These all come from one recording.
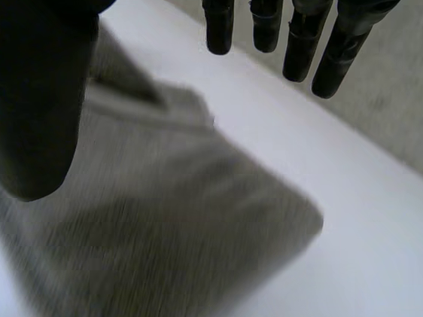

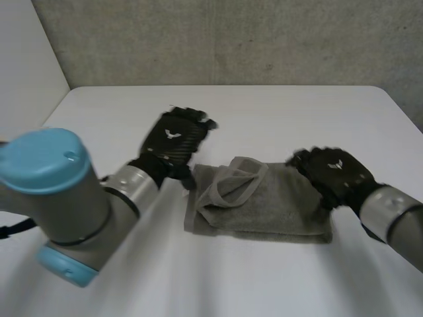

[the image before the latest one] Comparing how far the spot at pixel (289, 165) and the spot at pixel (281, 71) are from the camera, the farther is the spot at pixel (281, 71).
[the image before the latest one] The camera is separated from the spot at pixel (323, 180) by 469 millimeters.
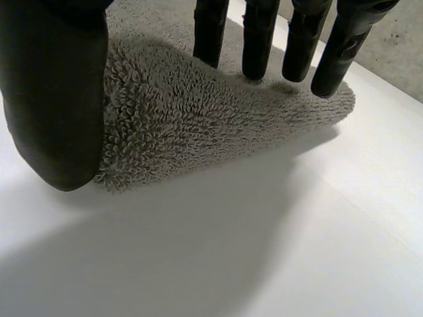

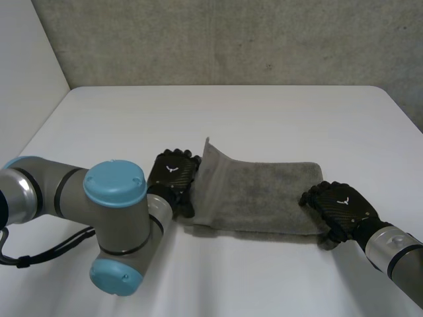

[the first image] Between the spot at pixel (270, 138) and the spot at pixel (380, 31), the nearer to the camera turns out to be the spot at pixel (270, 138).
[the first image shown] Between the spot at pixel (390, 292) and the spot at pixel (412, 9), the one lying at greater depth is the spot at pixel (412, 9).
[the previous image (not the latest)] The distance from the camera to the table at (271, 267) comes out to 237 millimeters.
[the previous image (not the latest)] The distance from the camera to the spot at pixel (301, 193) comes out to 307 millimeters.
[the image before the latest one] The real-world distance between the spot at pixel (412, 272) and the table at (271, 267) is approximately 147 millimeters.
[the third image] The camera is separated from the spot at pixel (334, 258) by 261 millimeters.
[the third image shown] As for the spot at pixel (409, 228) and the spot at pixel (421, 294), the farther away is the spot at pixel (409, 228).
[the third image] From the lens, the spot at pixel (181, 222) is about 240 millimeters away.
